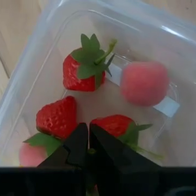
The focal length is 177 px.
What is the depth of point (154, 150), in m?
0.137
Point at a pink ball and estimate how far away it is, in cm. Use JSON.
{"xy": [144, 81], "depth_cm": 10.9}
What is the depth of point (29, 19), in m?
0.153
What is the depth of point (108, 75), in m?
0.140
